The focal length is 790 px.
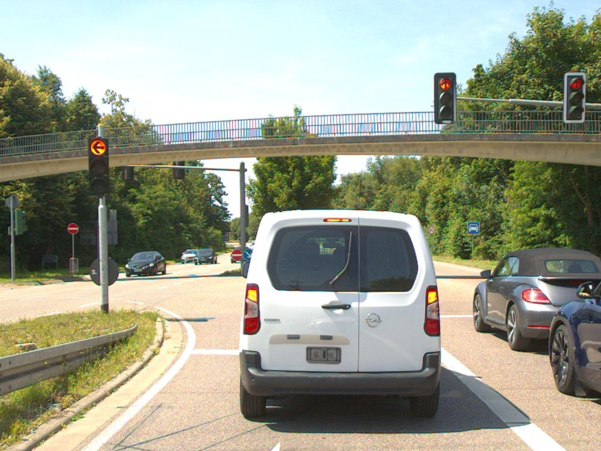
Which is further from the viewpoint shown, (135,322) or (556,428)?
(135,322)

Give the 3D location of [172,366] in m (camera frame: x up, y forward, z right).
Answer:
(-1.67, 9.87, -1.58)

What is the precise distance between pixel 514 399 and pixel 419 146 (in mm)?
29588

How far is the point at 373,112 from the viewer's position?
36466 millimetres

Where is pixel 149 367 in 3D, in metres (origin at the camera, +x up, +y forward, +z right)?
(-1.68, 9.88, -1.87)

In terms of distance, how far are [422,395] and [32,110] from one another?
58.7 metres

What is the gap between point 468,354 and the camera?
432 inches

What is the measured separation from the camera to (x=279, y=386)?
648 centimetres

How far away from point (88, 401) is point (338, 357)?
2.58 metres

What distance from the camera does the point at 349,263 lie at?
21.4 feet

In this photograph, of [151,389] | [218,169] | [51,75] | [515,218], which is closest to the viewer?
[151,389]

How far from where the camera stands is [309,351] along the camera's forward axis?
6567mm

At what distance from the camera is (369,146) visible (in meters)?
37.4

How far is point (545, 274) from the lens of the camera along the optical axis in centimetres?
1152

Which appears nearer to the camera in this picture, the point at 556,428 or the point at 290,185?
the point at 556,428

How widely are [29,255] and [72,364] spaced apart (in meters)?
56.6

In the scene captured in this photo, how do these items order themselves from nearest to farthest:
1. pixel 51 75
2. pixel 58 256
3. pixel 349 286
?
pixel 349 286 < pixel 58 256 < pixel 51 75

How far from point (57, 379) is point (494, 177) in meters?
51.8

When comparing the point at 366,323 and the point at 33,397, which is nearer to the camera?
the point at 366,323

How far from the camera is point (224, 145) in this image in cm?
3880

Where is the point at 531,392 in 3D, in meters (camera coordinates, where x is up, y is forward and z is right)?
(-1.68, 8.22, 2.45)

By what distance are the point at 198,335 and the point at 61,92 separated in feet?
224

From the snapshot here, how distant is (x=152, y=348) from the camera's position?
11.2 metres
